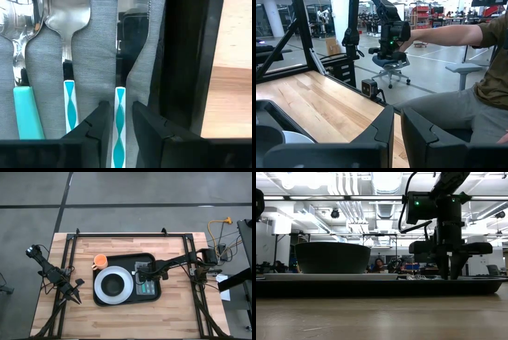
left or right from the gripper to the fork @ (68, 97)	left
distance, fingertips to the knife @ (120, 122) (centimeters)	1.0
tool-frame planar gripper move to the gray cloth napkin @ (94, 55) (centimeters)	left: 2.0, up: 3.8
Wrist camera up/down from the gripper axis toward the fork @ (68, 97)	up
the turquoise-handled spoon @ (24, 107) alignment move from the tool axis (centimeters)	left: 6.7, up: 0.5
